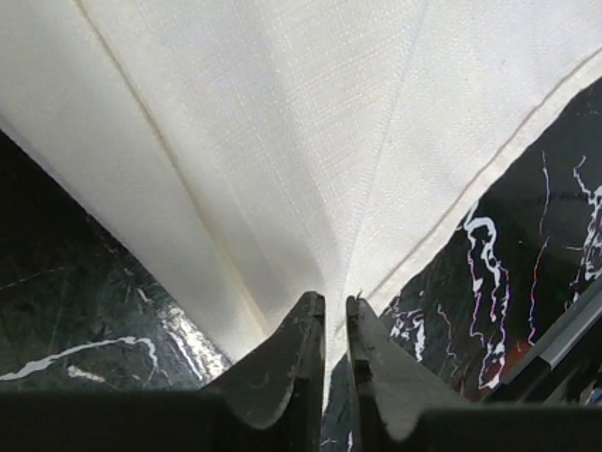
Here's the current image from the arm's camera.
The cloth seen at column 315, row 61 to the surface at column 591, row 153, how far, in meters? approximately 0.194 meters
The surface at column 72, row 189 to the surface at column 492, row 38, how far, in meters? approximately 0.141 meters
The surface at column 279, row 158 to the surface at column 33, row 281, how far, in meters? approximately 0.066 meters
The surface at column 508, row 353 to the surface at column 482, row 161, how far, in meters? approximately 0.156 meters
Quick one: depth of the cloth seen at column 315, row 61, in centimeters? approximately 14.4 centimeters
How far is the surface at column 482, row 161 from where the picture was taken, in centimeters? approximately 20.8 centimeters
